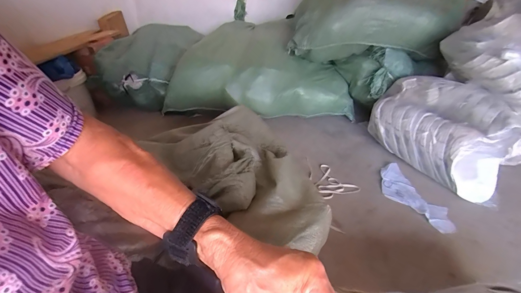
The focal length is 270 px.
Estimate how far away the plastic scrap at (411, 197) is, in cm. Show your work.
Endpoints: (381, 168), (454, 232)
True size: about 32.3 cm
Size in pixels = sqrt((454 - 381)^2 + (232 - 168)^2) = 97 px
Distance from the camera = focal length * true size / size in pixels = 270 * 32.3 / 97 = 89.9 cm
